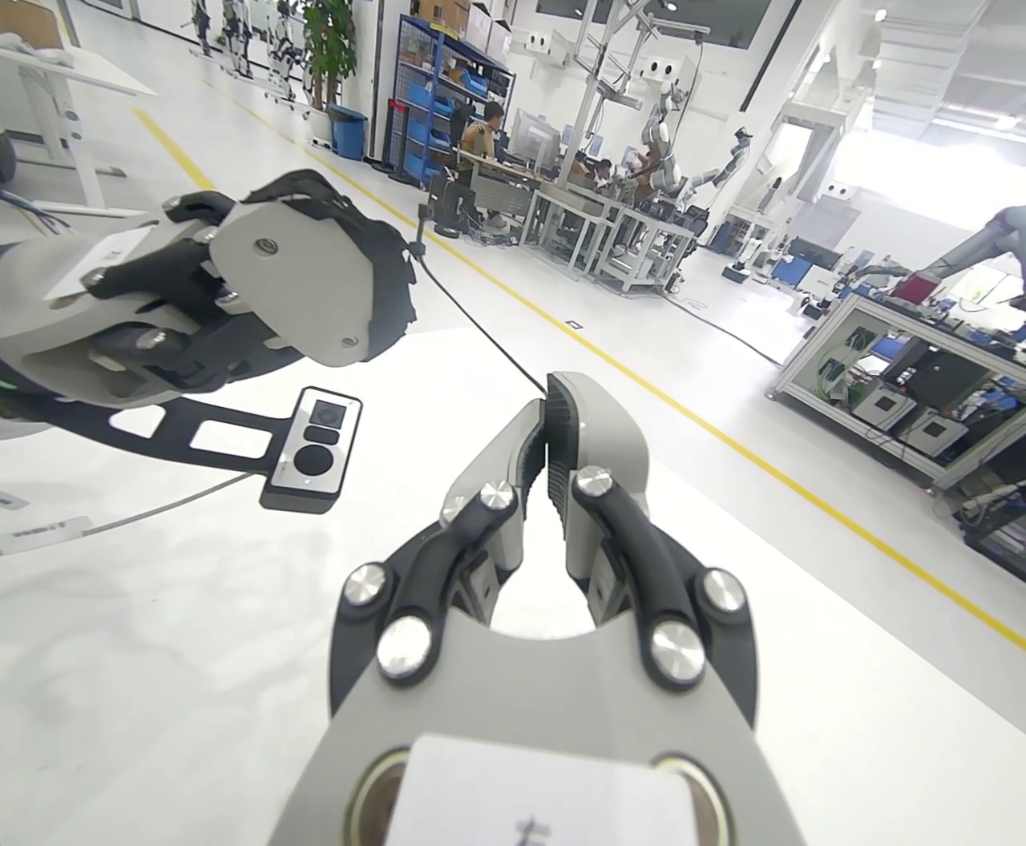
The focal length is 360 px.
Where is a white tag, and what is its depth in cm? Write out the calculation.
Location: (465, 791)
Edges: (400, 790), (688, 790)
Span in pixels = 688 - 400 = 288 px
True span ≈ 3.5 cm
Depth = focal length * true span / span in pixels = 360 * 3.5 / 288 = 4.4 cm
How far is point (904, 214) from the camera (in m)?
4.602
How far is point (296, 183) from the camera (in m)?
0.106
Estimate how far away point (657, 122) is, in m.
3.153
